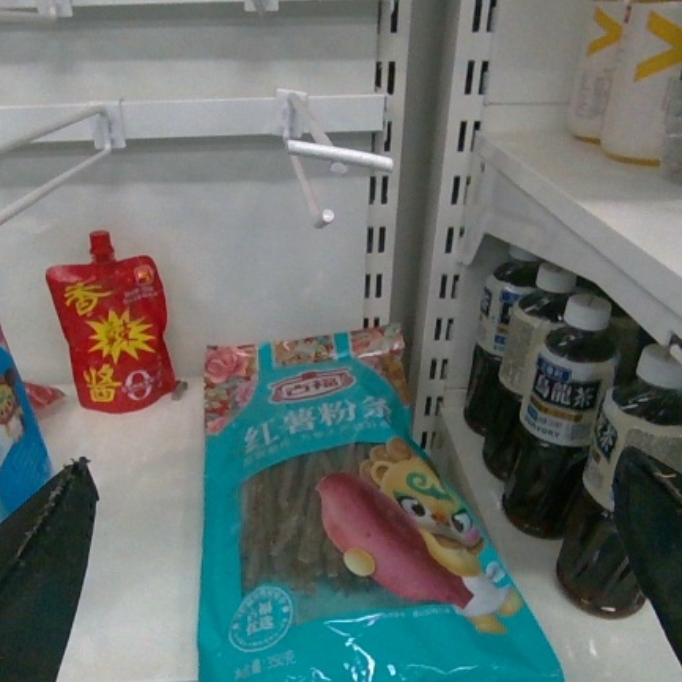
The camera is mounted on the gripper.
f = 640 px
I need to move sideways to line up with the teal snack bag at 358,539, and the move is 1.4 inches right.
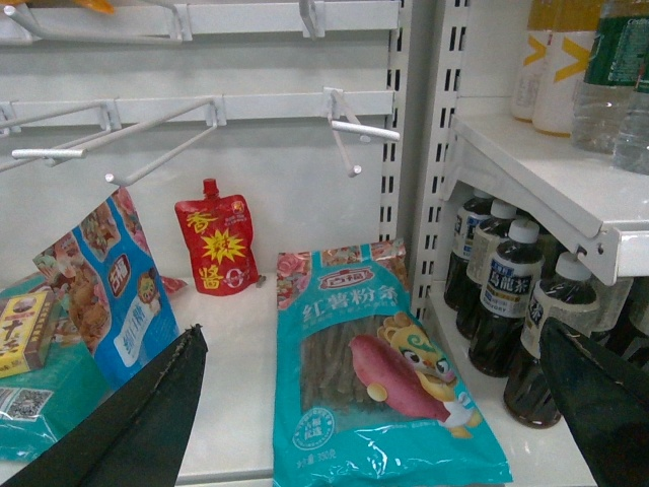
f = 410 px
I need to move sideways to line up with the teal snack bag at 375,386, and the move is 1.3 inches right.
